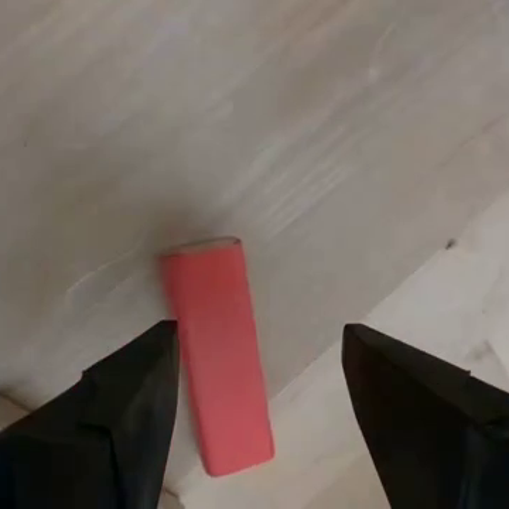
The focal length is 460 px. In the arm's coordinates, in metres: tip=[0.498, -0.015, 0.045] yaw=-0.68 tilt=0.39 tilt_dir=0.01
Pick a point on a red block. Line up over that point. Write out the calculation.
Red block: at (214, 352)
Going straight down, the gripper lands at: (217, 307)
Offset right in the picture ≈ 0.000 m
Offset up in the picture ≈ -0.014 m
Picture right, in the arm's axes = (cos(yaw), sin(yaw)) = (cos(-0.68), sin(-0.68)) = (0.778, -0.629)
Picture up, in the arm's axes = (-sin(yaw), cos(yaw)) = (0.629, 0.778)
Move = offset right × picture right + offset up × picture up = 0.000 × (0.778, -0.629) + (-0.014) × (0.629, 0.778) = (-0.009, -0.011) m
Target = tip + move = (0.498, -0.015) + (-0.009, -0.011) = (0.489, -0.026) m
Distance to move = √((-0.009)² + (-0.011)²) = 0.014 m
Lined up before moving (within 0.02 m)? 0.014 < 0.02, so yes
